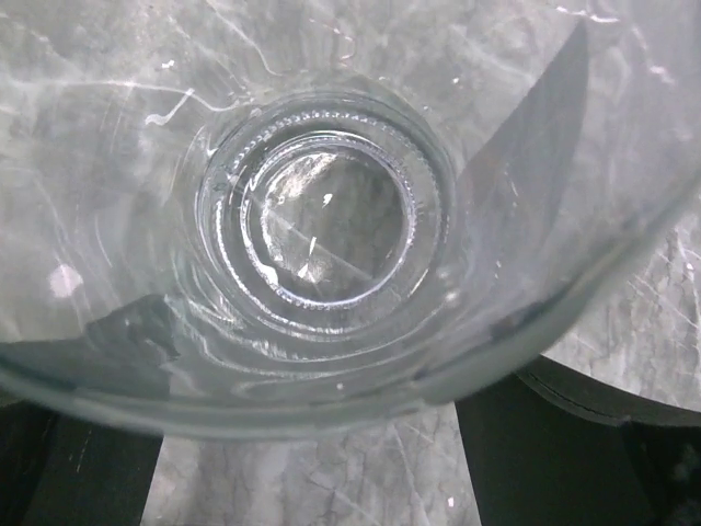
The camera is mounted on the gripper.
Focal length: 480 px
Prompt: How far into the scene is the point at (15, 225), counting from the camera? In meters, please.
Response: 0.172 meters

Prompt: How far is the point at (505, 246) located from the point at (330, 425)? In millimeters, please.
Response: 105 millimeters

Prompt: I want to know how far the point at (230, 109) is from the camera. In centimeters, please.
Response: 18.0 centimeters

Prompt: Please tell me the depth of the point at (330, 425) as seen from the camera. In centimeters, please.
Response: 19.5 centimeters

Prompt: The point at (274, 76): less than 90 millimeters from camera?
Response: nope

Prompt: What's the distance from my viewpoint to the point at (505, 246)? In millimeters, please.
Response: 204 millimeters

